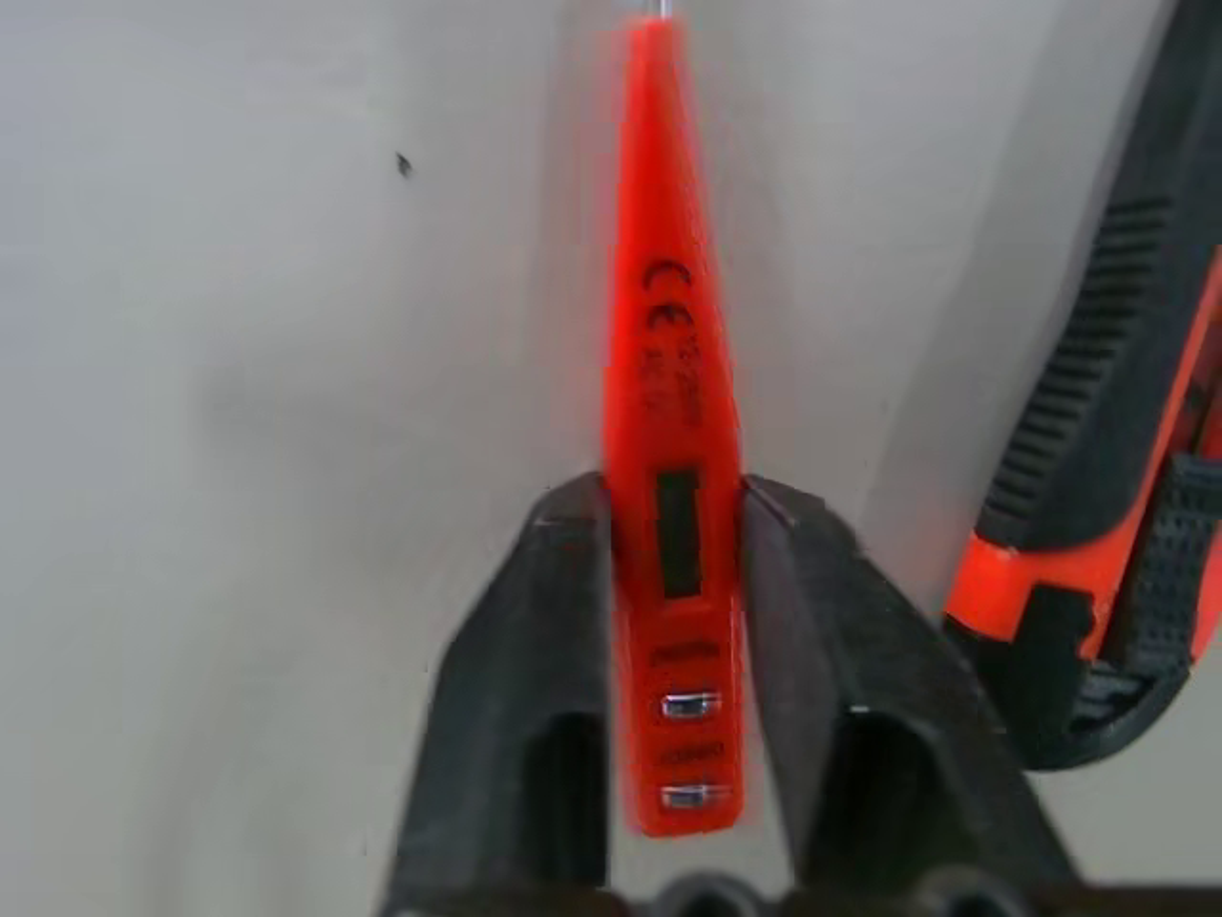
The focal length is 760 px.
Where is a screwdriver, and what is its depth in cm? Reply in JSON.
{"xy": [673, 469], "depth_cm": 9.1}
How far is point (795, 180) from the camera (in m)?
0.094
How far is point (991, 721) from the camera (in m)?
0.060
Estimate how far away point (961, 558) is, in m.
0.109
